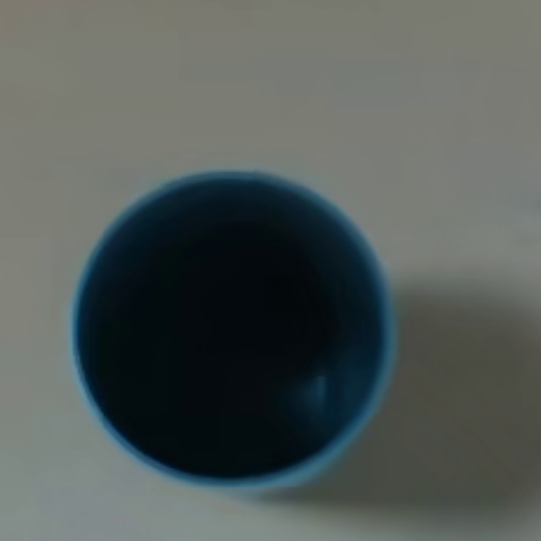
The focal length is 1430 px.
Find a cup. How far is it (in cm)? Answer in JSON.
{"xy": [236, 318], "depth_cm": 41.5}
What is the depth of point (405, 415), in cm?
41.3
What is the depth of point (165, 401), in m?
0.41
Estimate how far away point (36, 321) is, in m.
0.42
